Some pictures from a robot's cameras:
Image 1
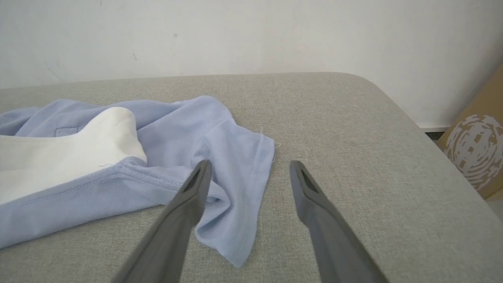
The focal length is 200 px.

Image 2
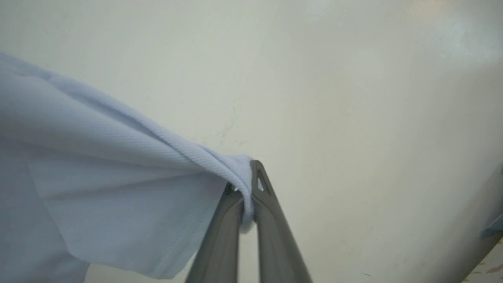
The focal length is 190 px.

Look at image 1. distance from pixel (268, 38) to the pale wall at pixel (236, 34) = 7.9 centimetres.
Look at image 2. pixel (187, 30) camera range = 28.8 centimetres.
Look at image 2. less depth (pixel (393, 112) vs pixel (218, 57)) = Pixel (218, 57).
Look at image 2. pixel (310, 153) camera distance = 35.2 centimetres.
